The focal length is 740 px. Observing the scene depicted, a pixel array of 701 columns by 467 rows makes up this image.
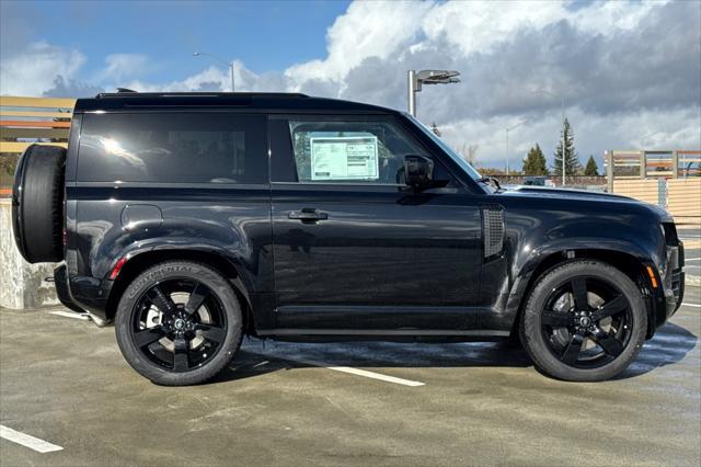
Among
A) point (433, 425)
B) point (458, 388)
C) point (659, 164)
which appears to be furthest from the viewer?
point (659, 164)

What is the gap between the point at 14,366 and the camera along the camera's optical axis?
5980mm

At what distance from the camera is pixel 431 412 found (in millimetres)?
4594

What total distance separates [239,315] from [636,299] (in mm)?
2846

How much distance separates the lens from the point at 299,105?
5410 mm

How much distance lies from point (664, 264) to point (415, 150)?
1.97m

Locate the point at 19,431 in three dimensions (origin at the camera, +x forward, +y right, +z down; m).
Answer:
(4.31, -1.94, 1.16)

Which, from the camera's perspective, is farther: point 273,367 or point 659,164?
point 659,164

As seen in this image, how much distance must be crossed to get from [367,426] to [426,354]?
6.61 ft

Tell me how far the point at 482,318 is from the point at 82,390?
2875mm

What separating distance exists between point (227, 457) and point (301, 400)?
1.09m

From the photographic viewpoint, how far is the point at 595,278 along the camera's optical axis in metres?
5.29

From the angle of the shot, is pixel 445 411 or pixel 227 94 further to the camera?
pixel 227 94

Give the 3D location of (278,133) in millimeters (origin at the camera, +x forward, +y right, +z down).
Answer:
(5344, -520, -726)

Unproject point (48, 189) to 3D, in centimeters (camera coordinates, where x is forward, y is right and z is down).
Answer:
(532, -218, -32)

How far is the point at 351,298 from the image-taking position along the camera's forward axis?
5223 millimetres

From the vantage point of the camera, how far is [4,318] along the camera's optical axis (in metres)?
8.24

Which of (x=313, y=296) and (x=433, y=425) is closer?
(x=433, y=425)

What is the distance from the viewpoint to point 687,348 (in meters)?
6.51

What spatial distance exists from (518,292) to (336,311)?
4.25ft

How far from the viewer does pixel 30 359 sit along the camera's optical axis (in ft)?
20.5

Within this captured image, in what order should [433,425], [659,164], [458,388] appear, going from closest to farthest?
[433,425], [458,388], [659,164]

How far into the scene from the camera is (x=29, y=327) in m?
7.71
